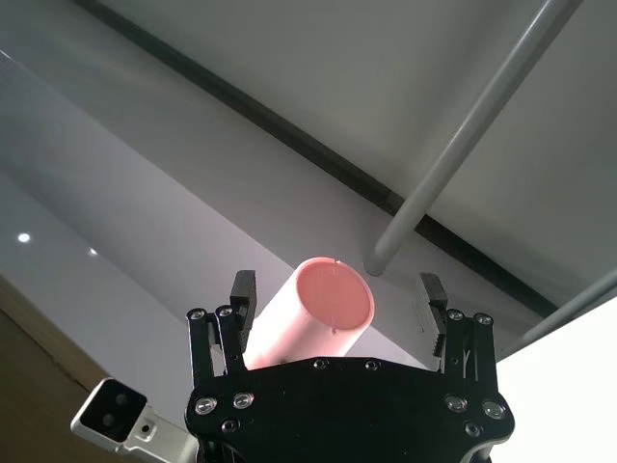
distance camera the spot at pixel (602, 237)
It's roughly 79.9 centimeters from the lens.

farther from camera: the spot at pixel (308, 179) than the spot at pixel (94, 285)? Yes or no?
no

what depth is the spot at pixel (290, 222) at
Close to 89.8 centimeters.

